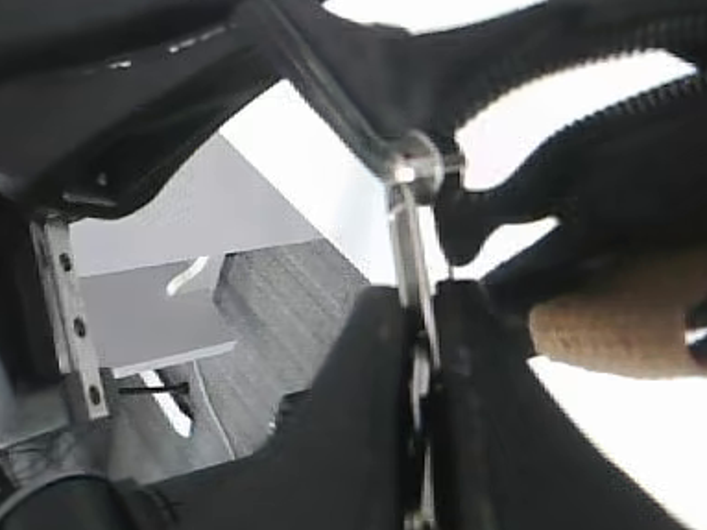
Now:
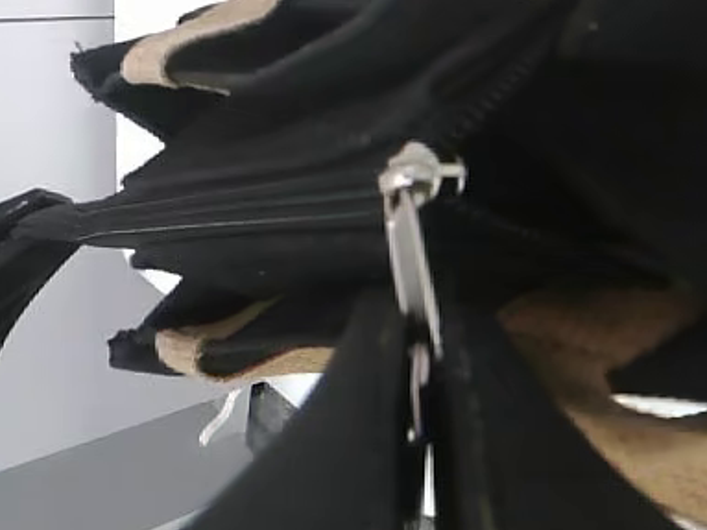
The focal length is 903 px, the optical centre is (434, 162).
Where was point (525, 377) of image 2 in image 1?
on the gripper
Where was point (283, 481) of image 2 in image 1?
on the gripper
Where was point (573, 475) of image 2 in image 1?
on the gripper
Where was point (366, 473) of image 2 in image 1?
on the gripper
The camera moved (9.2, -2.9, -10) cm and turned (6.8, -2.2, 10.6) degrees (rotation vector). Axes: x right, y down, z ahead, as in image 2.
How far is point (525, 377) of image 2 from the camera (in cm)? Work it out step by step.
In image 1: it moves with the camera, so can't triangulate
Estimated depth ≈ 9.1 cm
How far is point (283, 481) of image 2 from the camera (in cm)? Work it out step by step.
In image 1: it moves with the camera, so can't triangulate
Estimated depth ≈ 7.4 cm
